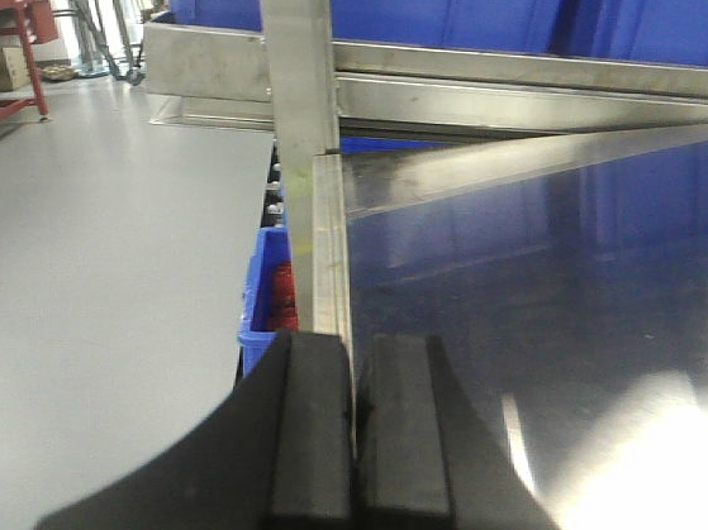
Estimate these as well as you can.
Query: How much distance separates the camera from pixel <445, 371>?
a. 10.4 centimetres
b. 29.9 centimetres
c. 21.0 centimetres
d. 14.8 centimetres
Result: a
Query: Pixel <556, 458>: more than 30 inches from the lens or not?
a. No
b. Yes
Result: a
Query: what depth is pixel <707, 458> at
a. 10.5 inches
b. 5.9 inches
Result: a
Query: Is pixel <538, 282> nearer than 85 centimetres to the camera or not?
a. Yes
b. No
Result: a
